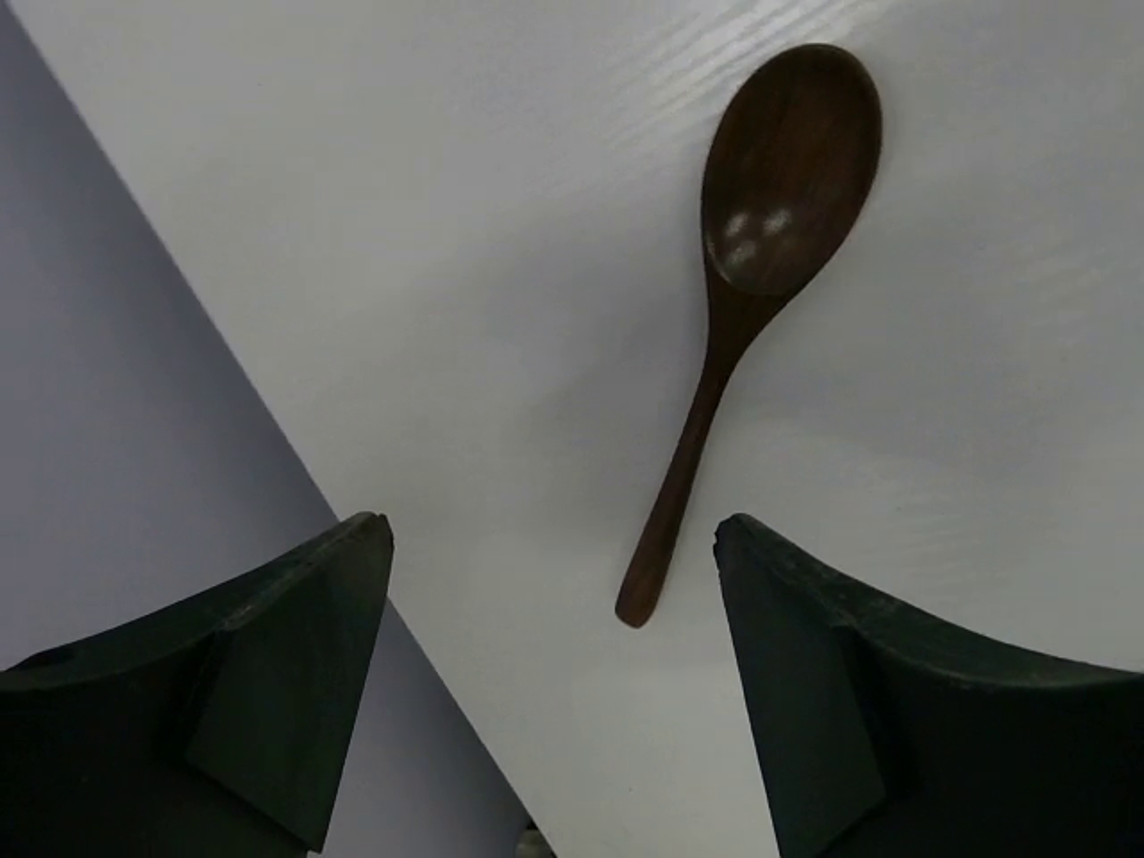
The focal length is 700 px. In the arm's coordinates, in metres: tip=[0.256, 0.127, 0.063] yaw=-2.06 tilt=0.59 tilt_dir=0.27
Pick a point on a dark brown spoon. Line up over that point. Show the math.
Dark brown spoon: at (796, 147)
Spot straight below the gripper: (632, 422)
Offset right in the picture ≈ 0.038 m
Offset up in the picture ≈ 0.072 m
Picture right, in the arm's axes = (cos(yaw), sin(yaw)) = (cos(-2.06), sin(-2.06)) = (-0.470, -0.883)
Picture up, in the arm's axes = (-sin(yaw), cos(yaw)) = (0.883, -0.470)
Move = offset right × picture right + offset up × picture up = 0.038 × (-0.470, -0.883) + 0.072 × (0.883, -0.470) = (0.046, -0.067) m
Target = tip + move = (0.256, 0.127) + (0.046, -0.067) = (0.302, 0.060) m
Length of the move = √(0.046² + (-0.067)²) = 0.081 m
Lined up before the move (within 0.02 m)? 0.081 ≥ 0.02, so no
